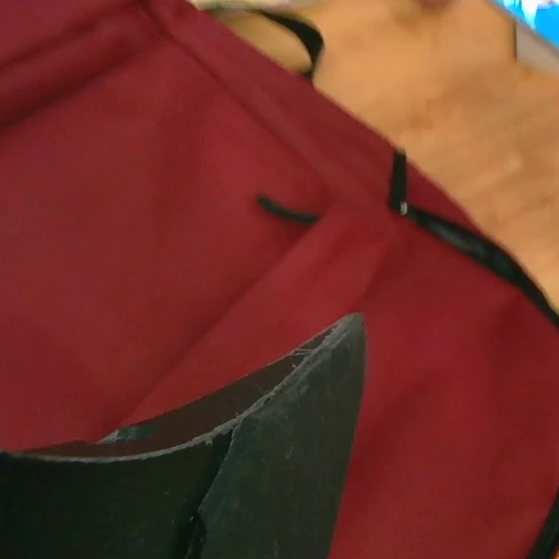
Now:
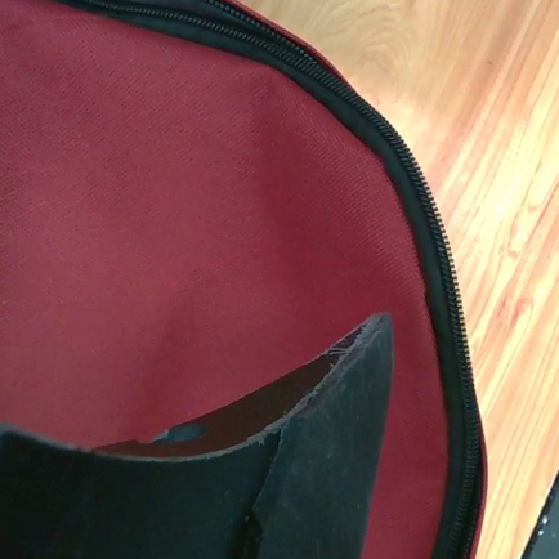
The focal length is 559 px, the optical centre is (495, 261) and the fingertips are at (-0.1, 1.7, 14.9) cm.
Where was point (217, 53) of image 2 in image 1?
[494, 277]
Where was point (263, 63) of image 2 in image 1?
[514, 287]
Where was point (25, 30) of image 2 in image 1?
[411, 244]
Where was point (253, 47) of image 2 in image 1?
[513, 279]
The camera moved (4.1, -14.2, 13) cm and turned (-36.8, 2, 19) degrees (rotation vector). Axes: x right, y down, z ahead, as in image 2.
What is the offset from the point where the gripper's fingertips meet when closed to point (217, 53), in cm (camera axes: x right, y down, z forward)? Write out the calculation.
Same point in image 1: (494, 277)
Lens distortion: small
Without the rotation = (494, 277) rotated by (36.8, -2, -19) degrees = (408, -121)
Disparity in x = 408 - 217 = 191 px
Pixels from centre = 408 - 495 = -87 px
Depth = (focal length * move right - pixels from centre * move ahead) / disparity = (559 * 4.1 - (-87) * 13) / 191 = (2291.9 - (-1131)) / 191 = 3422.9 / 191 = 17.9 cm
Right of the camera ~ -9.0 cm
Down from the camera ~ -6.8 cm
From the fingertips = (right, down, depth) - fingertips = (-9.0, -6.8, 17.9) - (-0.1, 1.7, 14.9) = (-8.9, -8.5, 3.0) cm
Would closing now pinch that exact spot? no
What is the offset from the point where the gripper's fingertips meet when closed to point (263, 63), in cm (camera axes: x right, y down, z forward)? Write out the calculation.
Same point in image 1: (514, 287)
Lens distortion: small
Without the rotation = (514, 287) rotated by (36.8, -2, -19) degrees = (435, -116)
Disparity in y = -116 - 63 = -179 px
Pixels from centre = -116 - 261 = -377 px
Depth = (focal length * move down - pixels from centre * move ahead) / disparity = (559 * (-14.2) - (-377) * 13) / (-179) = (-7937.8 - (-4901)) / (-179) = -3036.8 / (-179) = 17.0 cm
Right of the camera = (x - centre x) * depth / focal length = (263 - 495) * 17.0 / 559 = -7.1 cm
Down from the camera = (y - centre y) * depth / focal length = (63 - 261) * 17.0 / 559 = -6.0 cm
From the fingertips = (right, down, depth) - fingertips = (-7.1, -6.0, 17.0) - (-0.1, 1.7, 14.9) = (-7.0, -7.7, 2.1) cm
Would closing now pinch that exact spot? no
